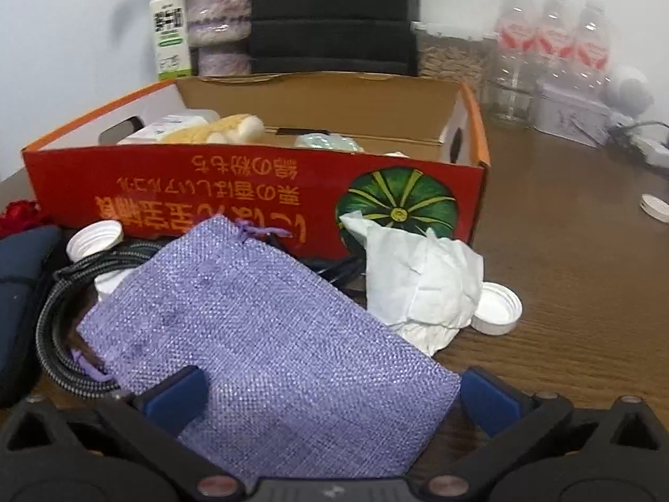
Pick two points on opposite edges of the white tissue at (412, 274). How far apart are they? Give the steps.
Physical span: about 7.6 cm
Opposite edges: (343, 224), (471, 318)
Span in the image = sqrt((471 - 343)^2 + (318 - 224)^2) = 159 px
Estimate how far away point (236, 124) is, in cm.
27.9
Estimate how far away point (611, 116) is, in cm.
46.5
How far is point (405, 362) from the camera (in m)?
0.152
